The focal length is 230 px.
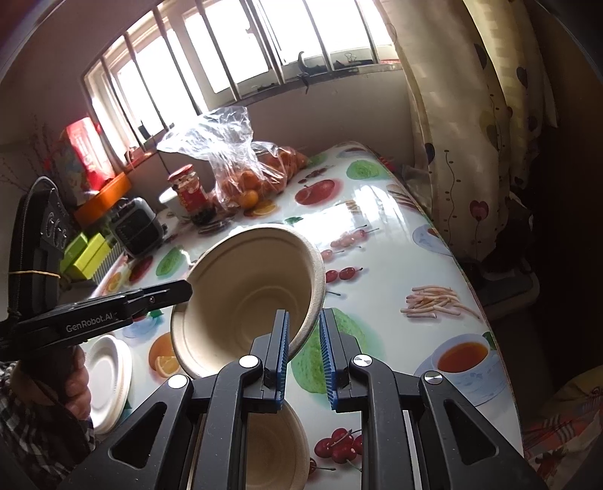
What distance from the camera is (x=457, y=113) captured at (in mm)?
283

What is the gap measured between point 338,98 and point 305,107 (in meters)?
0.098

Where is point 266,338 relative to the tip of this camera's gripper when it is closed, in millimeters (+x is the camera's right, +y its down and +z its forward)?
(-16, -1, -32)

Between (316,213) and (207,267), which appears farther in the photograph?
(316,213)

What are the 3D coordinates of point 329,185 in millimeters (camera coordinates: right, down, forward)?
(55, -137, 433)

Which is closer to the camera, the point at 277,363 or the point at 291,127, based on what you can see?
the point at 277,363

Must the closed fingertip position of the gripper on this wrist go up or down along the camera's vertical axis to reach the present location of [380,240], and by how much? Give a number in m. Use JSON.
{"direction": "up", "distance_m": 0.056}

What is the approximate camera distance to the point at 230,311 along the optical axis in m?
0.199

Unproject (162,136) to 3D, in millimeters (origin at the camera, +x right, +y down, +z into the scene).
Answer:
(-486, -421, 628)

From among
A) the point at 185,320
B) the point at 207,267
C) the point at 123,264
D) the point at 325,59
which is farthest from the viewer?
the point at 123,264

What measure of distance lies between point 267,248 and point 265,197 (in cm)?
29.8

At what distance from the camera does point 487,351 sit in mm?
141

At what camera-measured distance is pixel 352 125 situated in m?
0.577

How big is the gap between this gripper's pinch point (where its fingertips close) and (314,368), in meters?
0.097

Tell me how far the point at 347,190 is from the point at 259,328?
0.963 feet

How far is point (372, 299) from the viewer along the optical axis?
0.227 m

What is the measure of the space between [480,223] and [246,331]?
0.452 meters

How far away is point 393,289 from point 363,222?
12.2 centimetres

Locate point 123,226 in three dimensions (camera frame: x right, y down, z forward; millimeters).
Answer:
(-428, -71, 436)

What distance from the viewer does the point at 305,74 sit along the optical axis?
1.658ft

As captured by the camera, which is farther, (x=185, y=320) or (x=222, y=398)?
(x=185, y=320)

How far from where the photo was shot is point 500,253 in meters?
0.450

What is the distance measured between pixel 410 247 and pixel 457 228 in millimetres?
238

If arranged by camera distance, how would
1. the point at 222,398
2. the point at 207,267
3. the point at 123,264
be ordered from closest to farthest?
1. the point at 222,398
2. the point at 207,267
3. the point at 123,264

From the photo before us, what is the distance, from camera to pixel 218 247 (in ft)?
0.667

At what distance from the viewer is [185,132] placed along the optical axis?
45.4cm

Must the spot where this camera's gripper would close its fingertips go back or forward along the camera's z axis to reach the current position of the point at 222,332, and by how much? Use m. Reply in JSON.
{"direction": "forward", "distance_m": 0.054}
